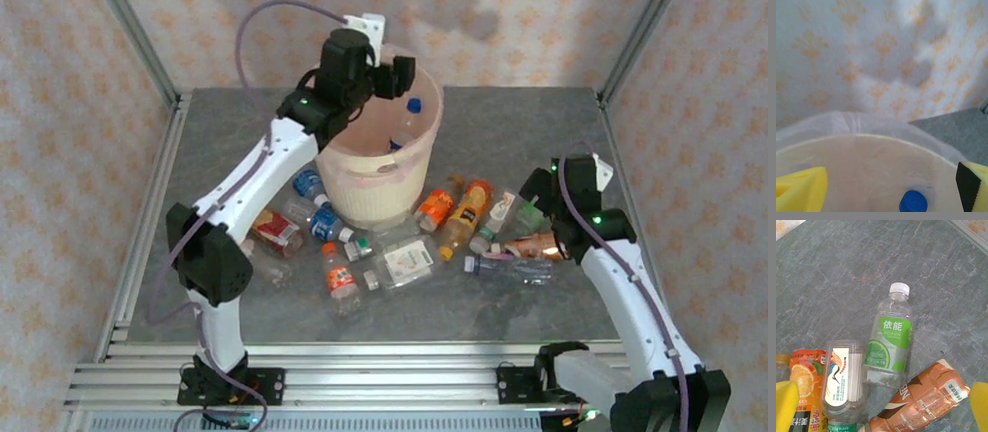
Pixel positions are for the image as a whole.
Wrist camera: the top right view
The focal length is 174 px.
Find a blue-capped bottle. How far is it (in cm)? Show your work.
Pixel: (913, 202)
Opposite edges: (900, 201), (926, 201)
Span in pixels = 926 - 900 = 26 px
Real span ≈ 3.1 cm
Depth = focal length · real span / span in pixels = 174 · 3.1 / 26 = 20.7 cm
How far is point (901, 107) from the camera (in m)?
0.528
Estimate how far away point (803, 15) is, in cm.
27.0
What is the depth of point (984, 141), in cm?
58.2
